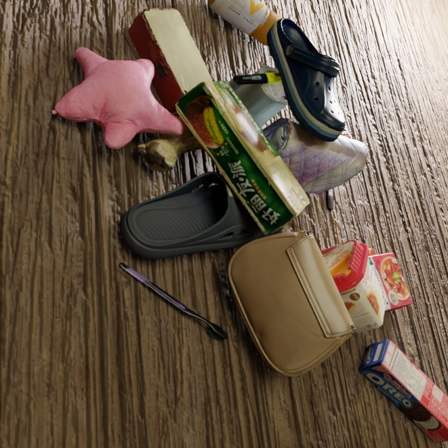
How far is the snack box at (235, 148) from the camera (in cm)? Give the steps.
Opposite edges: (195, 86), (289, 221)
True span ≈ 25.0 cm
Span in the image = √((289 − 195)² + (221 − 86)²) = 165 px
Focal length ≈ 620 px
Depth = focal length × true span ÷ span in the image = 620 × 25.0 ÷ 165 = 93.9 cm
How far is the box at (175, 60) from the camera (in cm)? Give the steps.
Opposite edges: (133, 21), (175, 112)
True span ≈ 16.6 cm
Span in the image = √((175 − 133)² + (112 − 21)²) = 100 px
Depth = focal length × true span ÷ span in the image = 620 × 16.6 ÷ 100 = 102.9 cm
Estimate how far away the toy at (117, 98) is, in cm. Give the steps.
Opposite edges: (53, 114), (173, 114)
True span ≈ 17.6 cm
Span in the image = 173 − 53 = 120 px
Depth = focal length × true span ÷ span in the image = 620 × 17.6 ÷ 120 = 90.9 cm
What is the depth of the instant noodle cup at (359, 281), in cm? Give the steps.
Opposite edges: (342, 243), (375, 329)
True span ≈ 15.3 cm
Span in the image = √((375 − 342)² + (329 − 243)²) = 92 px
Depth = focal length × true span ÷ span in the image = 620 × 15.3 ÷ 92 = 103.1 cm
